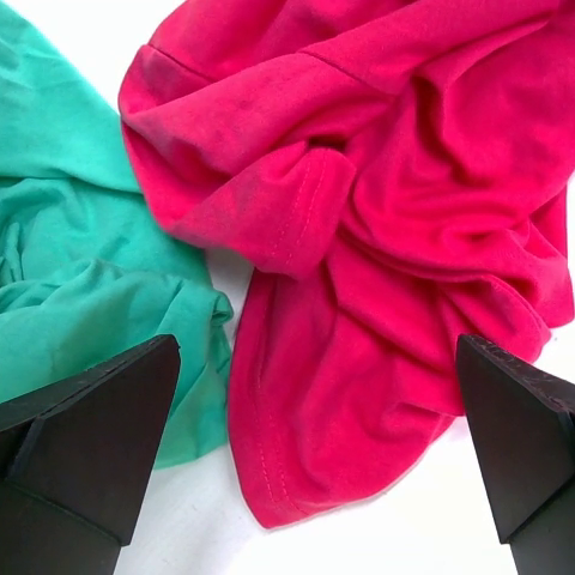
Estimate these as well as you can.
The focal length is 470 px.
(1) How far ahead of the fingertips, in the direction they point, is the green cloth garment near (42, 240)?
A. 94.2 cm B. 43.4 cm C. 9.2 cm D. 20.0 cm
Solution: C.
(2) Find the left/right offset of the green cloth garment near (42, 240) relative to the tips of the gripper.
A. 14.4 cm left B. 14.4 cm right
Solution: A.
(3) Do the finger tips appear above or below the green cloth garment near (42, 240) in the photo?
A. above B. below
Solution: B.
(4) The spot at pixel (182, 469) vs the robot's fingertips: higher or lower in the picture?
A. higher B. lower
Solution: B.
